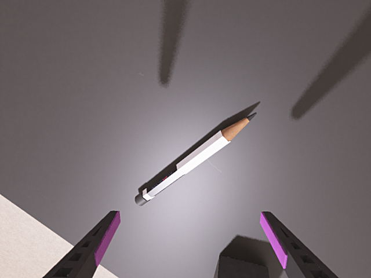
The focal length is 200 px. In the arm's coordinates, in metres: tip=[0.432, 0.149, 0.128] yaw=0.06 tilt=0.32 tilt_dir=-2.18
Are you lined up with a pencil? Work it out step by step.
Pencil: pixel (193, 160)
Going straight down, the gripper lands at: (203, 161)
Error right in the image ≈ -0.007 m
Error up in the image ≈ 0.006 m
Image right, in the arm's axes = (cos(yaw), sin(yaw)) = (cos(0.06), sin(0.06)) = (0.998, 0.060)
Image up, in the arm's axes = (-sin(yaw), cos(yaw)) = (-0.060, 0.998)
Move = error right · image right + error up · image up = -0.007 · (0.998, 0.060) + 0.006 · (-0.060, 0.998) = (-0.007, 0.006) m
New position = tip + move = (0.432, 0.149) + (-0.007, 0.006) = (0.425, 0.155) m
Length of the move = √((-0.007)² + 0.006²) = 0.009 m
Lined up (within 0.02 m)? 0.009 < 0.02, so yes
